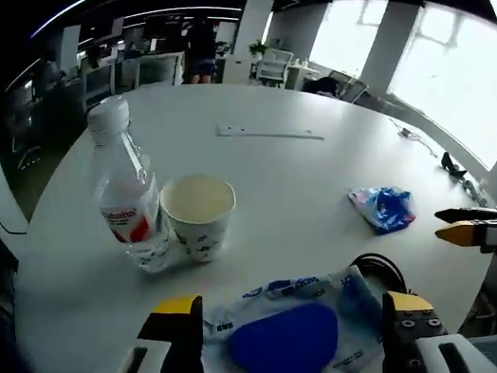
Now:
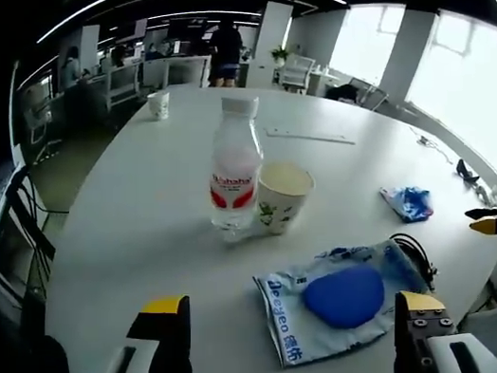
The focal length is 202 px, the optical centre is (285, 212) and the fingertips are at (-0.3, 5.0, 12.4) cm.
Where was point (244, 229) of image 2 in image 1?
[163, 258]
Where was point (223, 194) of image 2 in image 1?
[115, 228]
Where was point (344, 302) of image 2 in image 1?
[280, 355]
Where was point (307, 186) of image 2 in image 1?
[226, 207]
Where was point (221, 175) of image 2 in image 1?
[105, 208]
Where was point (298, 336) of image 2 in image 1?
out of view
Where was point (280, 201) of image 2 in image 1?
[188, 230]
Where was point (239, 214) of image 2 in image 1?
[145, 246]
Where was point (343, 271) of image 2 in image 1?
[284, 313]
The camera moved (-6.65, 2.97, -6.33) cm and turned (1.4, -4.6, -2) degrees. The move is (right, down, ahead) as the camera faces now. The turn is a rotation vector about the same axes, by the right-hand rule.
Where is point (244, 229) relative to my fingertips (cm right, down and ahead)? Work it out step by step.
Match in image 1: (163, 258)
Lens distortion: too large to triangulate
Estimated depth ≈ 25.5 cm
Right of the camera = (x - centre x) * depth / focal length = (244 - 285) * 25.5 / 202 = -5.2 cm
Down from the camera = (y - centre y) * depth / focal length = (229 - 212) * 25.5 / 202 = 2.1 cm
Offset = (right, down, depth) - fingertips = (-5.2, 2.1, 25.5) - (-0.3, 5.0, 12.4) = (-4.9, -2.9, 13.1) cm
Between the fingers? no
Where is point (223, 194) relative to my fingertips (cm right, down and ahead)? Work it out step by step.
Match in image 1: (115, 228)
Lens distortion: too large to triangulate
Estimated depth ≈ 19.4 cm
Right of the camera ≈ -6.2 cm
Down from the camera ≈ -1.8 cm
Offset = (right, down, depth) - fingertips = (-6.2, -1.8, 19.4) - (-0.3, 5.0, 12.4) = (-5.9, -6.8, 7.0) cm
Between the fingers? no
